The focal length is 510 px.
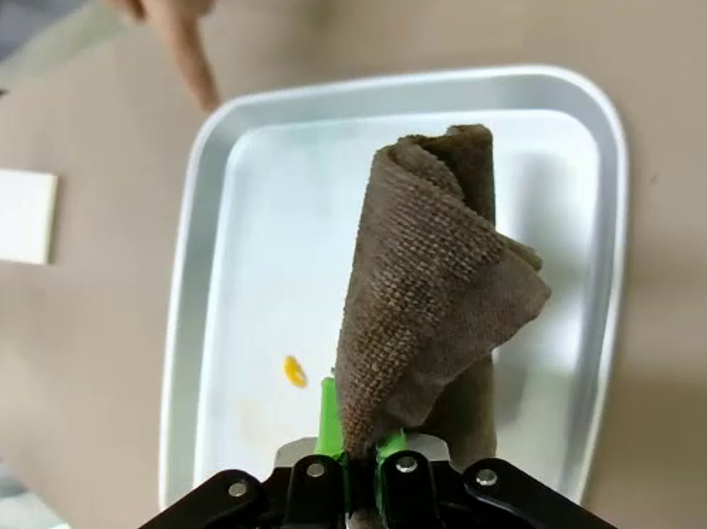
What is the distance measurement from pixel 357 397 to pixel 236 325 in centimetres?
27.0

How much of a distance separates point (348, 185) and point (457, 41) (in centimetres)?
11.5

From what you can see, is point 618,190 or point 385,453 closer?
point 385,453

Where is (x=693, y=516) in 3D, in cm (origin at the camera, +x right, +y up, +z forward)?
(17.8, -13.2, 20.6)

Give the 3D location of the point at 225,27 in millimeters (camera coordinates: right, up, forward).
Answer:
(-111, 206, 409)

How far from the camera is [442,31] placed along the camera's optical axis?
30.0cm

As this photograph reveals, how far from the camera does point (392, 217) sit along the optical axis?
11.4 centimetres

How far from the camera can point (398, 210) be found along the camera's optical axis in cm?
11.3

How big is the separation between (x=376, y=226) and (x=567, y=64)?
8.25 inches

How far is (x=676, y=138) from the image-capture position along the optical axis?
0.23 meters

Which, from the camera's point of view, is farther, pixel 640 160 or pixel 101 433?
pixel 101 433

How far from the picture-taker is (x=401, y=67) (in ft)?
1.03

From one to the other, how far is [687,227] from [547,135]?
0.09 metres

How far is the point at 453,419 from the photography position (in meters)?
0.14

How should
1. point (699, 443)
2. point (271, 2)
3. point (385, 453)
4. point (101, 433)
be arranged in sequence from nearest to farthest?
point (385, 453) → point (699, 443) → point (271, 2) → point (101, 433)

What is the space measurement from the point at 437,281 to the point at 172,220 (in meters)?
0.36

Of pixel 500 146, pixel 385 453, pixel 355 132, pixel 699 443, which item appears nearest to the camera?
pixel 385 453

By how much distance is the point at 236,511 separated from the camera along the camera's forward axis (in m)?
0.09

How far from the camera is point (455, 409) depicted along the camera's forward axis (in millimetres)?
138

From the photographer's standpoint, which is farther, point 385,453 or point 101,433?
point 101,433

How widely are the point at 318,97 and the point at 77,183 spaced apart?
1.138 feet

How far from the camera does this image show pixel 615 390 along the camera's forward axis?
0.24 m

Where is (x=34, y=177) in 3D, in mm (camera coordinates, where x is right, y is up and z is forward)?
(-377, 101, 527)
